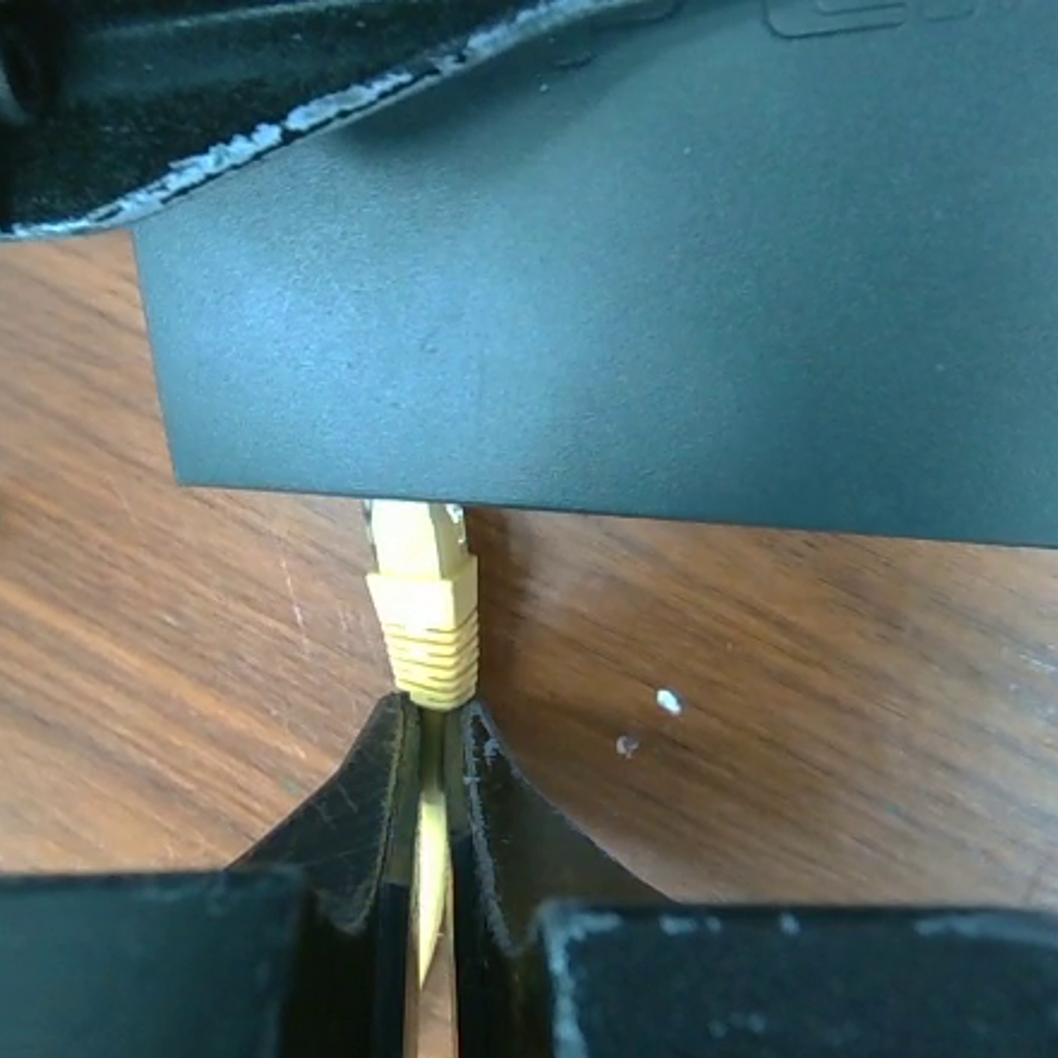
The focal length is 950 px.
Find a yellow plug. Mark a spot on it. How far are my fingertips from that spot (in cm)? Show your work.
Where the fingertips would meet: pixel (434, 704), depth: about 14.9 cm
Yellow plug: pixel (421, 586), depth: about 12.5 cm
Forward = object depth - fingertip depth = 12.5 - 14.9 = -2.4 cm
Right of the fingertips: about -0.2 cm
Down from the fingertips: about -1.8 cm
Total distance = sqrt(forward^2 + right^2 + down^2) = sqrt((-2.4)^2 + (-0.2)^2 + (-1.8)^2) = 3.0 cm
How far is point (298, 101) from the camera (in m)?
0.07
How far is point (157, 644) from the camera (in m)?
0.18
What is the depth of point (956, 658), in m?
0.12
